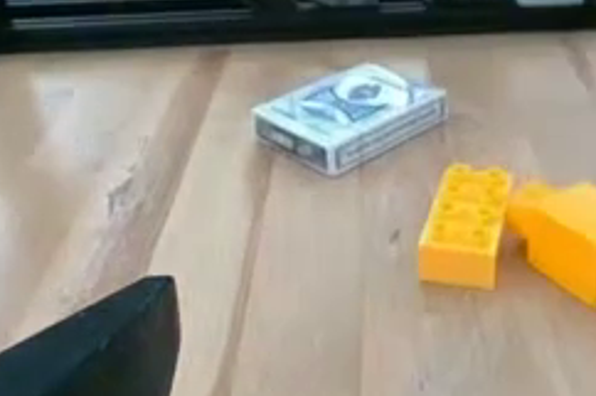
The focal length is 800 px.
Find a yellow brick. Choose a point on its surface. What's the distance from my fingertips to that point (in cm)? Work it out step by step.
Where the fingertips would meet: pixel (431, 307), depth ≈ 10.9 cm
Yellow brick: pixel (461, 237), depth ≈ 32.7 cm
Forward = object depth - fingertip depth = 32.7 - 10.9 = 21.8 cm
Right of the fingertips ≈ 3.3 cm
Down from the fingertips ≈ 0.8 cm
Straight-line distance = √(forward² + right² + down²) = √(21.8² + 3.3² + 0.8²) = 22.1 cm
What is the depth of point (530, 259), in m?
0.340
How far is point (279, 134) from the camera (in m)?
0.432
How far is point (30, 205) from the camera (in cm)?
40.5
